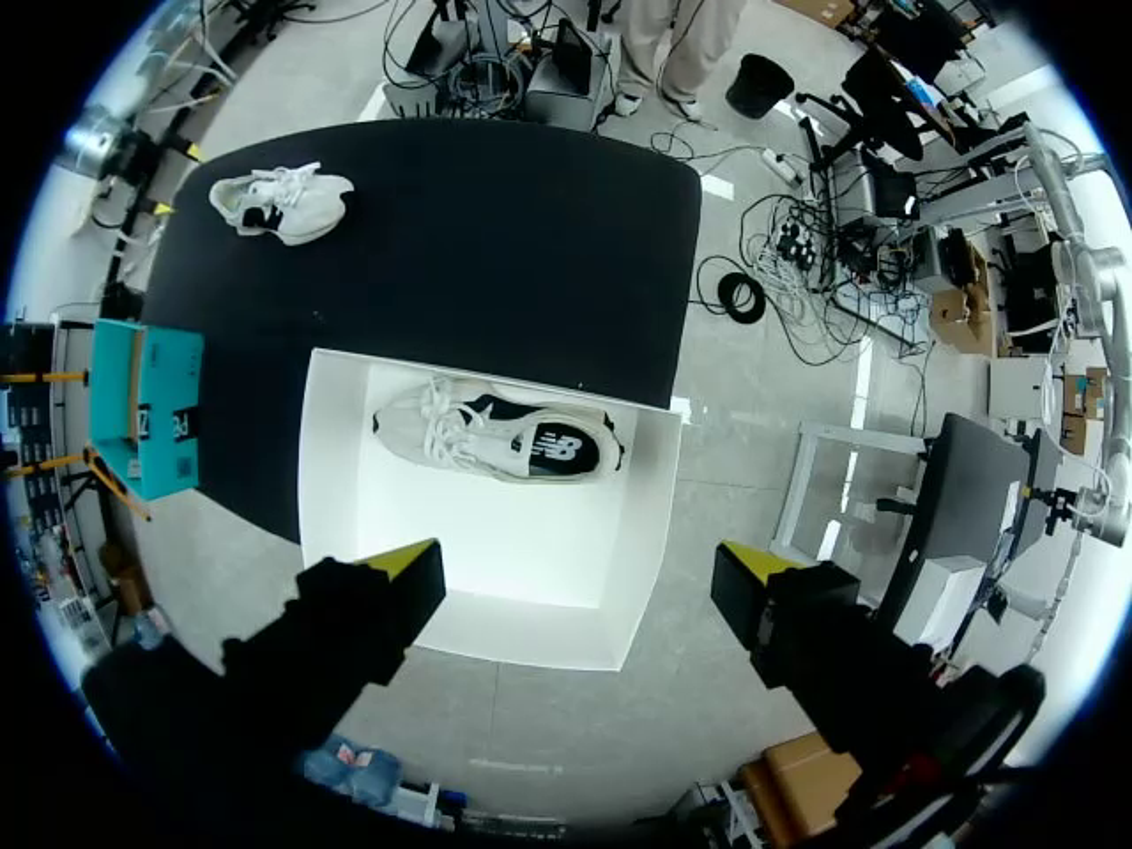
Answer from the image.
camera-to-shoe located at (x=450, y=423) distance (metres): 0.383
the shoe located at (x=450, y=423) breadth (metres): 0.084
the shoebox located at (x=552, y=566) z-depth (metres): 0.481
